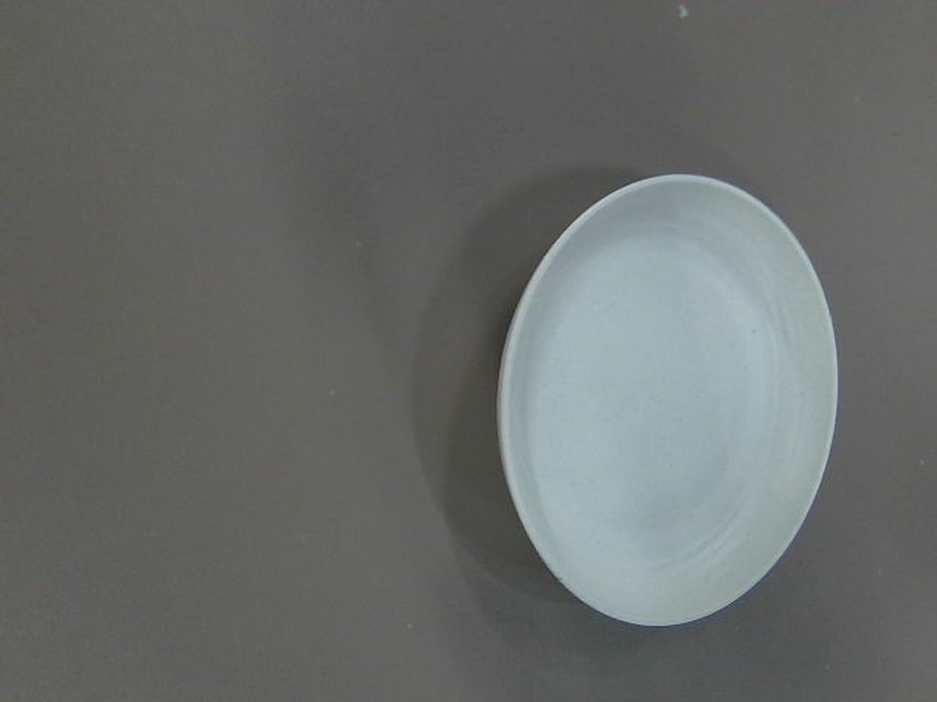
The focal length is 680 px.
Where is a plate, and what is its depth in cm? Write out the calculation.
Pixel: (668, 380)
Endpoints: (667, 176), (667, 623)
Span in the image = 623 - 176 = 447 px
Physical span ≈ 20.4 cm
Distance = focal length · physical span / span in the image = 680 · 20.4 / 447 = 31.0 cm
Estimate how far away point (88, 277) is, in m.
0.213
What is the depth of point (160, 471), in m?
0.226
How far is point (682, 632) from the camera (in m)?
0.346
